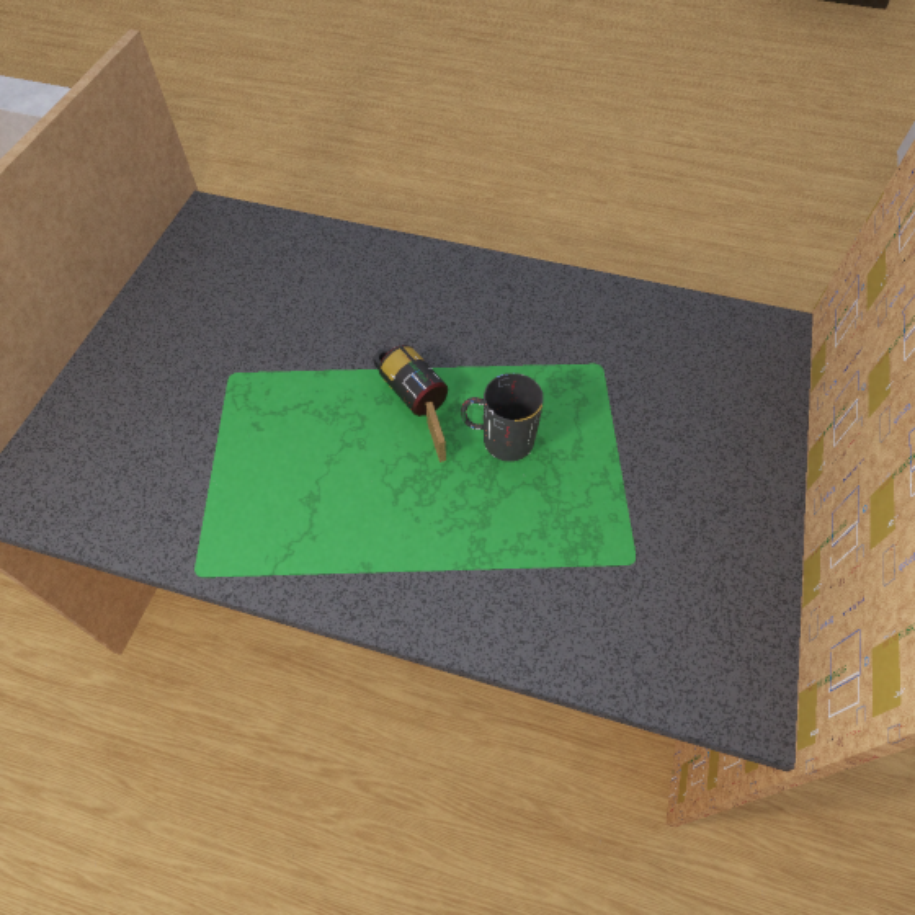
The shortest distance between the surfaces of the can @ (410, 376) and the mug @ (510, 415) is 6.1 centimetres.
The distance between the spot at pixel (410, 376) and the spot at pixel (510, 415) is 18.1 centimetres.
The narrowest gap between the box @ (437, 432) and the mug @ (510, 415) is 3.8 centimetres.
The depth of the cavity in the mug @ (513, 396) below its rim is 11.8 centimetres.
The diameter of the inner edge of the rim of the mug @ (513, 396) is 8.8 centimetres.
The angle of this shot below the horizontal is 58 deg.
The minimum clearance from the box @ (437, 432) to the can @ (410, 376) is 1.0 centimetres.
